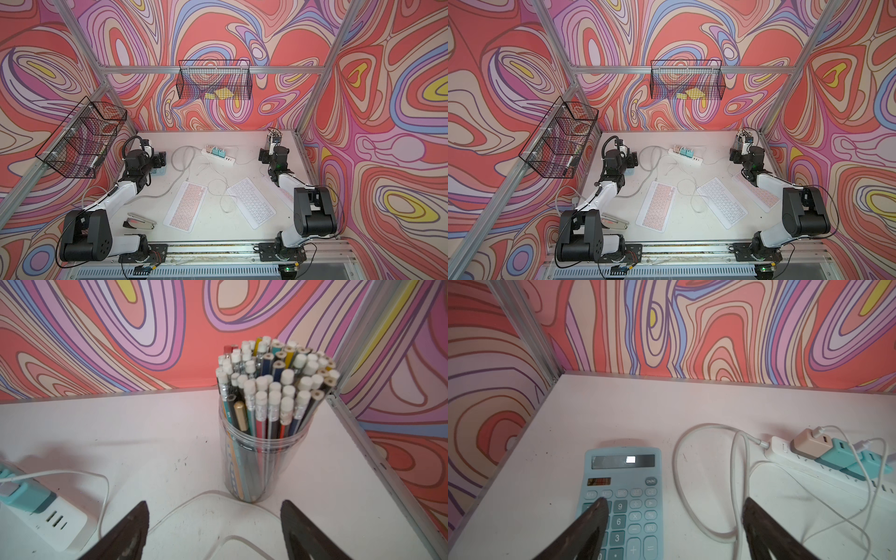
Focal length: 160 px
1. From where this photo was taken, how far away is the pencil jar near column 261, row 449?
12.6 cm
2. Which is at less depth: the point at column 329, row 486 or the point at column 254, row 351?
the point at column 254, row 351
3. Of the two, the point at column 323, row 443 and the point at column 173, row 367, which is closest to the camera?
the point at column 323, row 443
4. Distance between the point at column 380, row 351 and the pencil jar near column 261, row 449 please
34.7 cm
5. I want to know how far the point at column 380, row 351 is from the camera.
29.2 cm
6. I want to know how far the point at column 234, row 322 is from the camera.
32.9 cm
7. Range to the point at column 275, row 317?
32.3 cm
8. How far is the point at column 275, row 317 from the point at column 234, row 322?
8.6 cm
